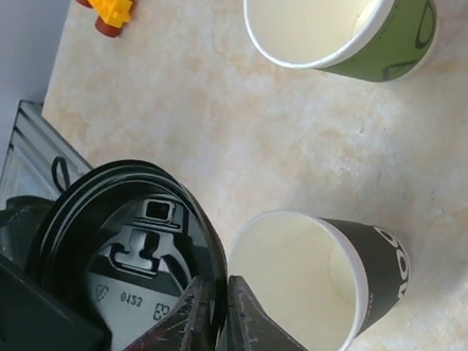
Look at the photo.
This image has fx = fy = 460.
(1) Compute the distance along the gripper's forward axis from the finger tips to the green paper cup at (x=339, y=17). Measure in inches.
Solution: 8.8
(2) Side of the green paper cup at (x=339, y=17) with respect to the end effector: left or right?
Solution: right
